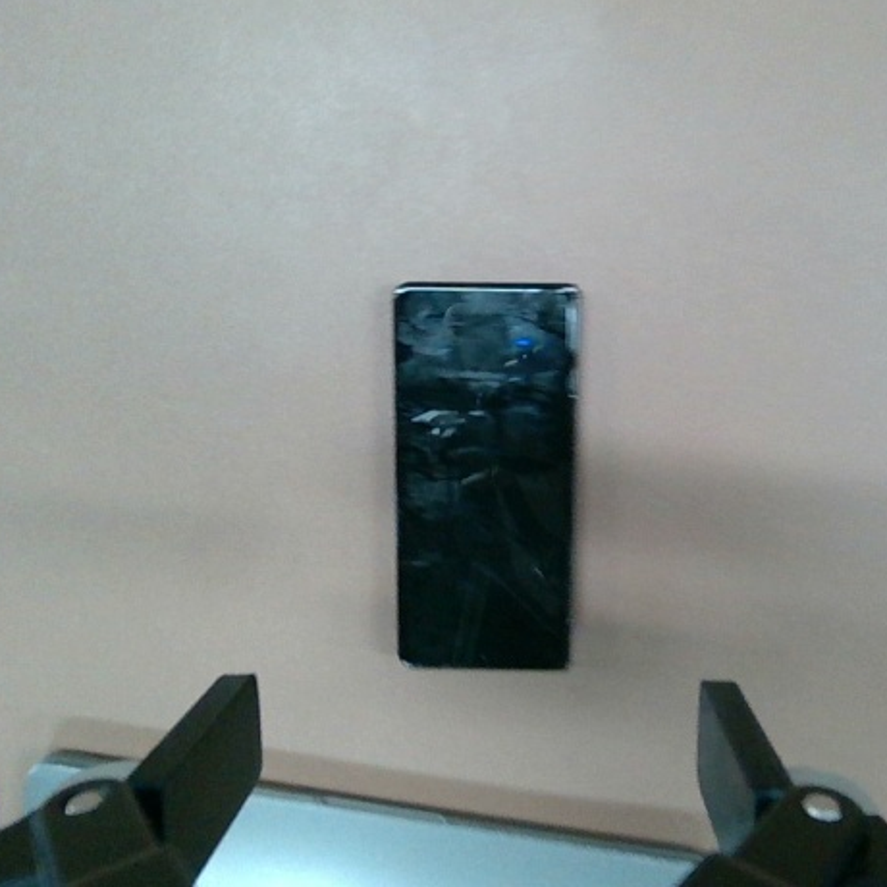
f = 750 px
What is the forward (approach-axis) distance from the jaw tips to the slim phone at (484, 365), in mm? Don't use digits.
One hundred twenty-nine millimetres
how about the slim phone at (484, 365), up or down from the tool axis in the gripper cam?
Up
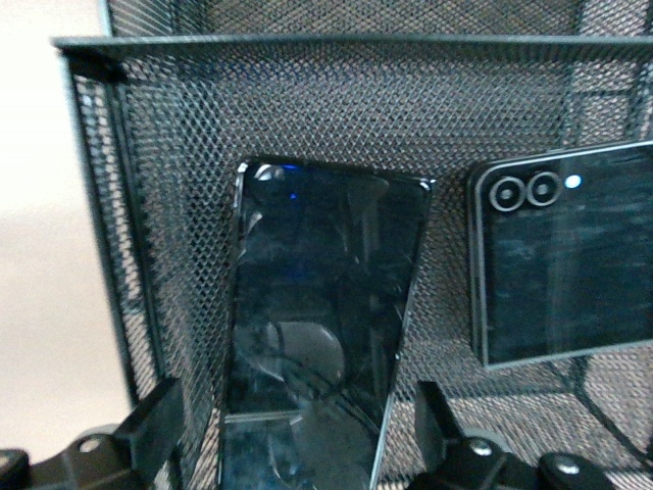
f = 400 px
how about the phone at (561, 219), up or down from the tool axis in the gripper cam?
Up
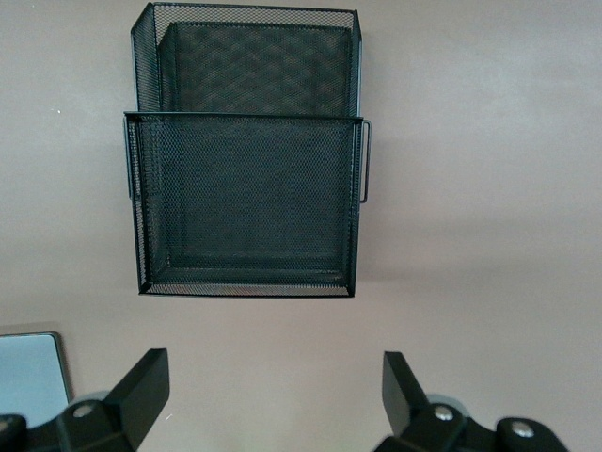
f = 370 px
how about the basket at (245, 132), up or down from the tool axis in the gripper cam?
Up
